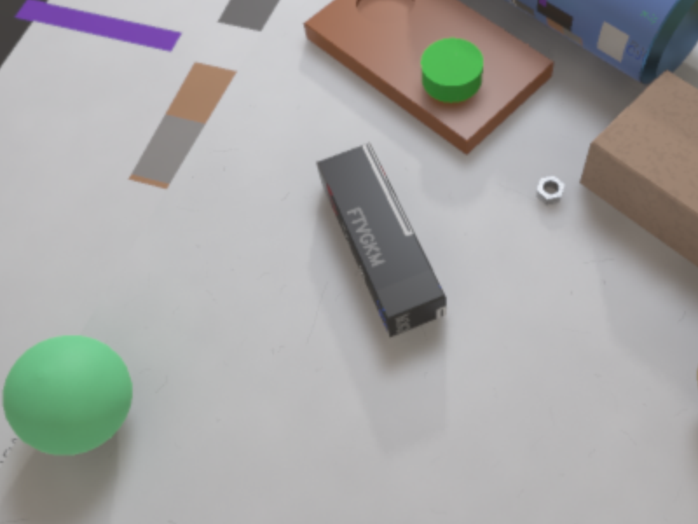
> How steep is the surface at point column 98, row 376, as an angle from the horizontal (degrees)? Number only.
50
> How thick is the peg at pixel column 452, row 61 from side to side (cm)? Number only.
2.6
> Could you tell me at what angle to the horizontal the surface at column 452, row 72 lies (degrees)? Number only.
0
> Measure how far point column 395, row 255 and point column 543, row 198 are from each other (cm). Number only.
6.7
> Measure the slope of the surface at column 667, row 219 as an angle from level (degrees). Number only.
90
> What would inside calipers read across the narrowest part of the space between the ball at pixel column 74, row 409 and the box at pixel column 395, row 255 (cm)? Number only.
8.8
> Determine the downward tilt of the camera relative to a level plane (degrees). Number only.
61
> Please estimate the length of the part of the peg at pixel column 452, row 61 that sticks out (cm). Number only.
1.0
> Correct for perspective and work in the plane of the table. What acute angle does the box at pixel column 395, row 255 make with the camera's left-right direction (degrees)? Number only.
69
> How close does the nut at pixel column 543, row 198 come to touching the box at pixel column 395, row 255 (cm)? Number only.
5.4
